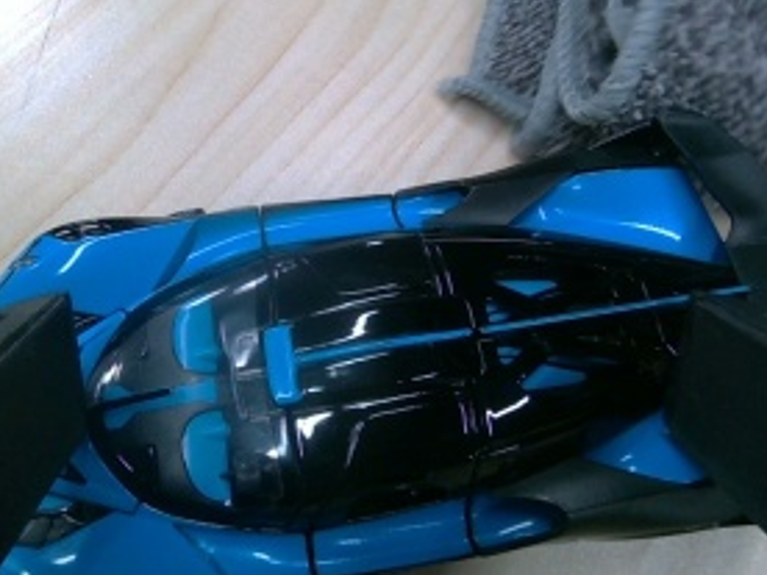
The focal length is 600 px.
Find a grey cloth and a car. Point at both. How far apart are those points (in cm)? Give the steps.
Grey cloth: at (746, 31), depth ≈ 12.3 cm
Car: at (376, 365), depth ≈ 8.6 cm
Offset in the image plane ≈ 10.2 cm
Depth offset = 12.3 - 8.6 = 3.7 cm
Straight-line distance = √(offset in the image plane² + depth offset²) = √(10.2² + 3.7²) = 10.9 cm
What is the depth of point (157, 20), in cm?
15.3
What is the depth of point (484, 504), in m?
0.09
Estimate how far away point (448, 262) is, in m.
0.09
